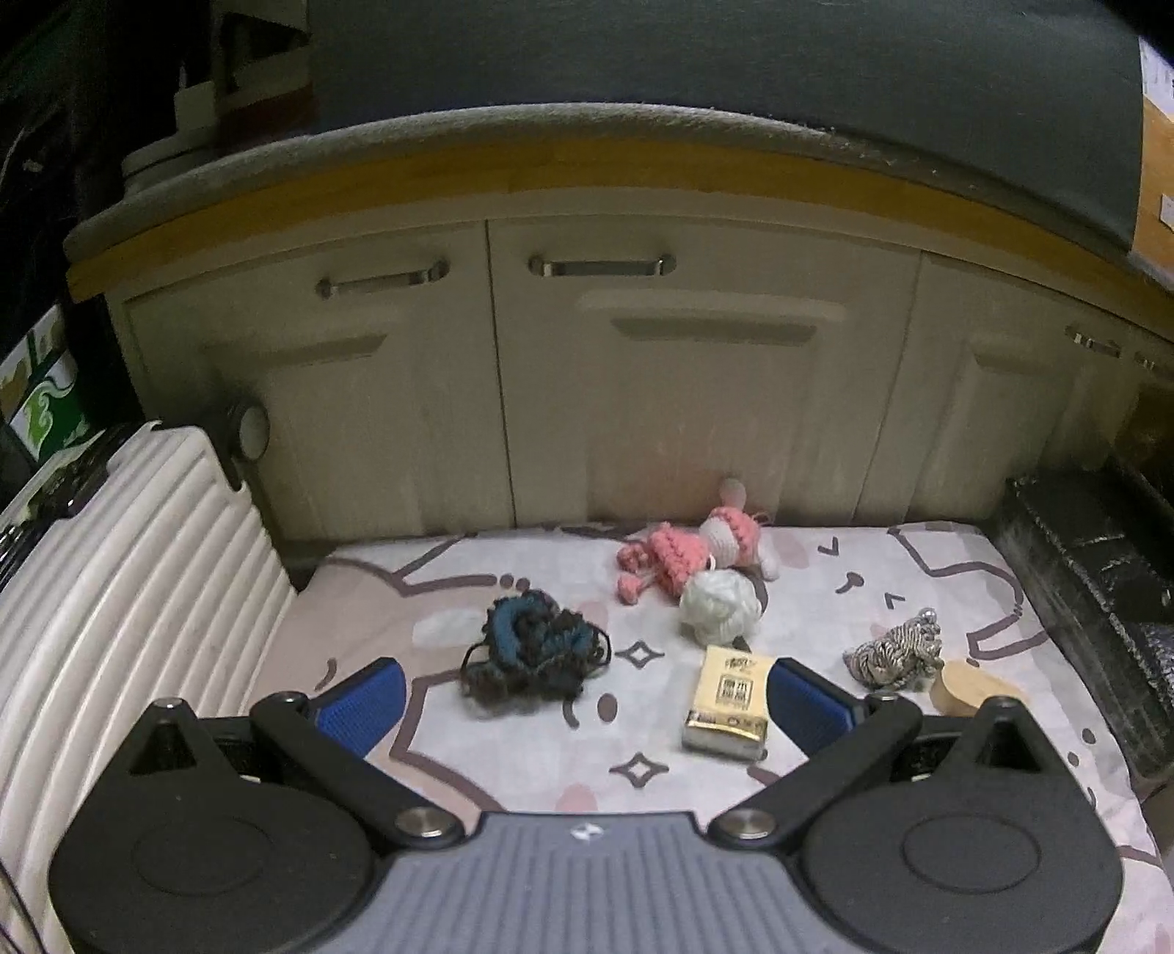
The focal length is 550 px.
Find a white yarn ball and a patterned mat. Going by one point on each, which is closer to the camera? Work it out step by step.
White yarn ball: at (720, 606), depth: about 38.9 cm
Patterned mat: at (822, 580), depth: about 46.6 cm
Compare the depths: 38.9 < 46.6
Answer: white yarn ball
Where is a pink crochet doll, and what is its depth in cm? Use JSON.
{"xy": [690, 547], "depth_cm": 44.4}
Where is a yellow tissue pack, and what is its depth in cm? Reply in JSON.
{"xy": [727, 698], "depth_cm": 34.1}
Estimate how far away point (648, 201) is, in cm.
31.8
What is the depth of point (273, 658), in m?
0.407
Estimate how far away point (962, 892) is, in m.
0.039
